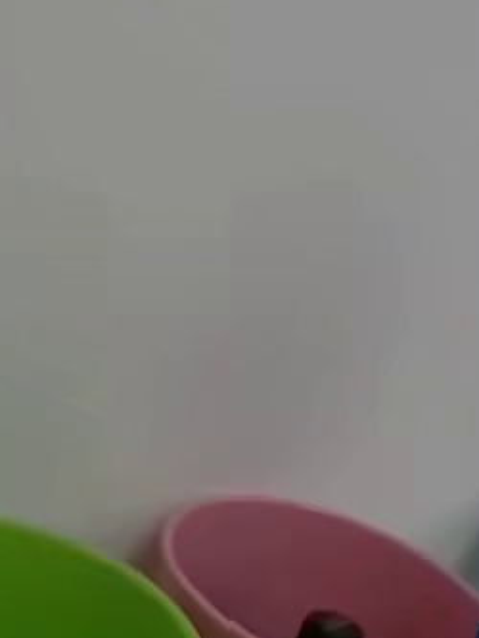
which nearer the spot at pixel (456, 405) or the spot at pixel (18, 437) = spot at pixel (18, 437)
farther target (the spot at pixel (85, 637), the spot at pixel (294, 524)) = spot at pixel (294, 524)
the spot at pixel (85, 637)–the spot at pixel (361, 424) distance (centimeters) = 21.4
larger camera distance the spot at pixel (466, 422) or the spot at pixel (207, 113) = spot at pixel (466, 422)
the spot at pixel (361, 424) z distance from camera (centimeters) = 44.5
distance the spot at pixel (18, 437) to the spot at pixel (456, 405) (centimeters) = 30.1
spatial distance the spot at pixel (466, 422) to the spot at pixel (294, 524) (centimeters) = 16.2
